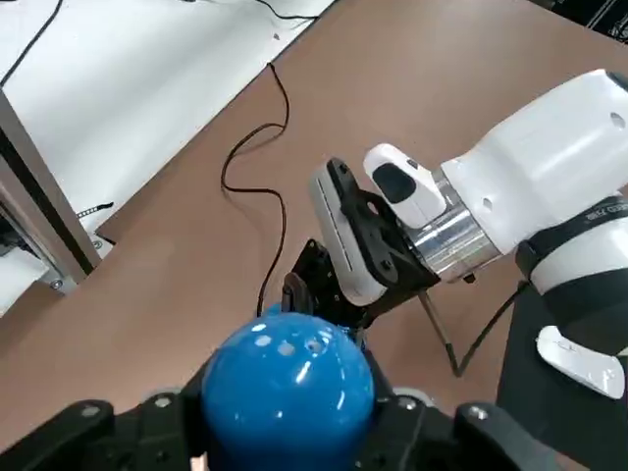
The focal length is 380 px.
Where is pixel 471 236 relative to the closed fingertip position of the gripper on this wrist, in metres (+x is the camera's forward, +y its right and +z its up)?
(0.114, 0.119, 0.053)

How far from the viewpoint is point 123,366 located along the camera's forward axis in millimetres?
394

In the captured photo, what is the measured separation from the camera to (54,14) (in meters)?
0.686

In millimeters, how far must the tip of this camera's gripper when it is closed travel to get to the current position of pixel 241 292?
316

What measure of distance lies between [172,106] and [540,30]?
37.95 inches

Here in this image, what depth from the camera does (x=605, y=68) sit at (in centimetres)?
94.5

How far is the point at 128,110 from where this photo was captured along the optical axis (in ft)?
1.947

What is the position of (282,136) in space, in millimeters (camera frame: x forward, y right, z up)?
(616, -55, 168)

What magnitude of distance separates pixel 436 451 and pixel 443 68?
0.868 m

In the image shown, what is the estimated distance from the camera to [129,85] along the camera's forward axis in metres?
0.623

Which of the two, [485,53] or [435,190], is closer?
[435,190]

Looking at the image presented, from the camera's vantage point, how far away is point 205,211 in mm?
513

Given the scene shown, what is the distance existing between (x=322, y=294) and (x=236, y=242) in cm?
19.5

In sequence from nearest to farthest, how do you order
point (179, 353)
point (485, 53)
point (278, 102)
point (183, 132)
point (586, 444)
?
point (179, 353)
point (586, 444)
point (183, 132)
point (278, 102)
point (485, 53)

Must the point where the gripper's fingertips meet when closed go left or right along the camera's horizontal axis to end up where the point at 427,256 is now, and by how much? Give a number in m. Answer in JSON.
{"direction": "right", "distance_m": 0.091}

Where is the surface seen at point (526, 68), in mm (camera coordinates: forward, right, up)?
(875, 488, 401)

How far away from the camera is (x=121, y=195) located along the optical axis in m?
0.506

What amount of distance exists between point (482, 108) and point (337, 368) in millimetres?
786

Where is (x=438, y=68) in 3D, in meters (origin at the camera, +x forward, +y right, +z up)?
(0.809, 0.261, 0.369)

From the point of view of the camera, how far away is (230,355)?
0.376ft

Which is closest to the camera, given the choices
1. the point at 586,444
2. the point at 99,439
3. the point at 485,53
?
the point at 99,439

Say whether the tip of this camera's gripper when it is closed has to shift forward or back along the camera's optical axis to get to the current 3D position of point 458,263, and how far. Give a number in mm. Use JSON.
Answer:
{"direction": "forward", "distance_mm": 124}

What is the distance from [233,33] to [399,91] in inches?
13.77

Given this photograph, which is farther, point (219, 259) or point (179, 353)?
point (219, 259)

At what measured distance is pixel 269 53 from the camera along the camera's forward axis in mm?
736

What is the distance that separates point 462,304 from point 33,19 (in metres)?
0.858

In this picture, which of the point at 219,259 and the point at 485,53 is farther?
the point at 485,53
